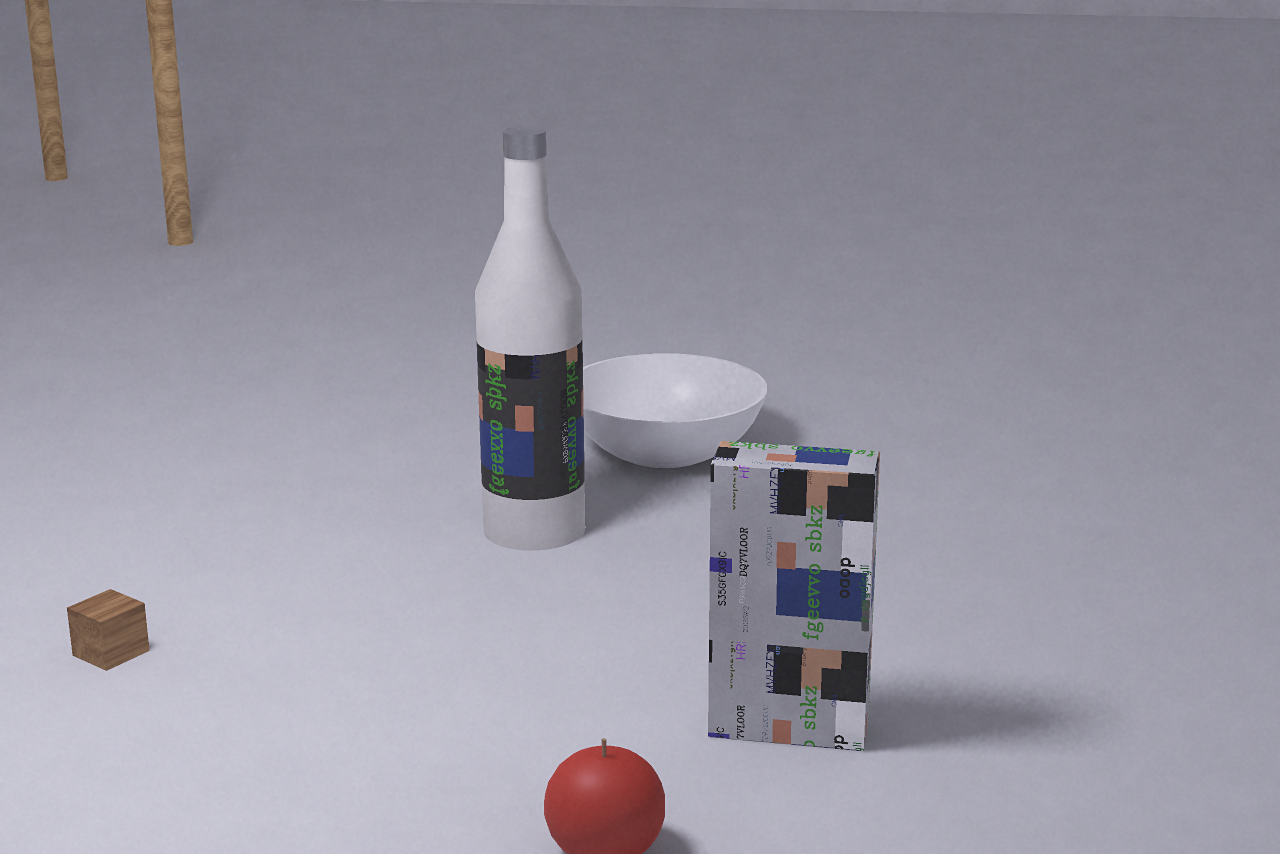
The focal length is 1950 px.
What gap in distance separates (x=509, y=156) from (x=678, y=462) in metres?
0.318

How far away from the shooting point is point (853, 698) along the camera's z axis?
44.91 inches

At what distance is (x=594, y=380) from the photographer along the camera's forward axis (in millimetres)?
1631

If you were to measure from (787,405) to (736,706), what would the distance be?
0.579 m

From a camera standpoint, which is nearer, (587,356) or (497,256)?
(497,256)

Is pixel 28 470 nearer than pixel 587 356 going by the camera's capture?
Yes

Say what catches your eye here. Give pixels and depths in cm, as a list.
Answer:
- cube (108, 629): 124.4 cm
- bowl (669, 400): 165.2 cm

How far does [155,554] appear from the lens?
141.7 cm

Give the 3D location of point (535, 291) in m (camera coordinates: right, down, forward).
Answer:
(-0.073, -0.094, 1.355)

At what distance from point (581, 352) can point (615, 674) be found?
26.4 cm

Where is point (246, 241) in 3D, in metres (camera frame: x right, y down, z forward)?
(-0.445, -0.210, 2.206)

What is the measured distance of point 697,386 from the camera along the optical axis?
165.0 cm

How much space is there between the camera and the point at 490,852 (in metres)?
1.055

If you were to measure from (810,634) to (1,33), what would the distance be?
9.242 ft

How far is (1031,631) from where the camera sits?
4.255 feet

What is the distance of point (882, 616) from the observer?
1.319 meters

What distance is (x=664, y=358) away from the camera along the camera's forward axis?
5.433 feet

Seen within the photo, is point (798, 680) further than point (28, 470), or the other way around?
point (28, 470)
